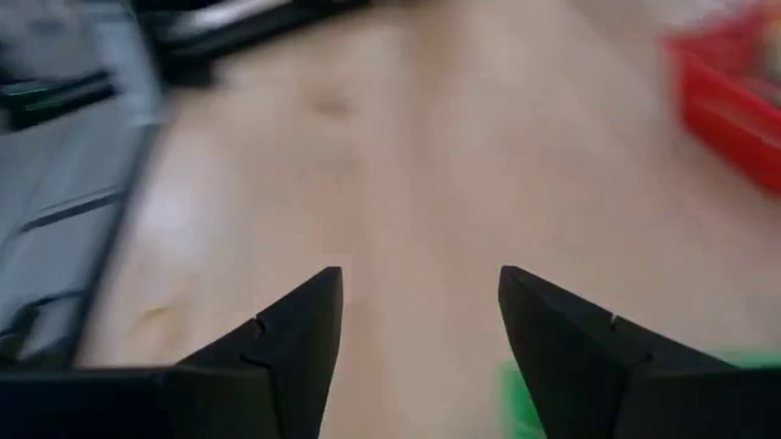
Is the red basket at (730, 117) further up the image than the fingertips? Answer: yes
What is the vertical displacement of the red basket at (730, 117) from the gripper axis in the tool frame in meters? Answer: 0.031 meters up
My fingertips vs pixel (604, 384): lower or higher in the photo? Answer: higher
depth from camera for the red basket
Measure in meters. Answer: 0.229 meters
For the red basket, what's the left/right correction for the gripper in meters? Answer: 0.188 meters to the right
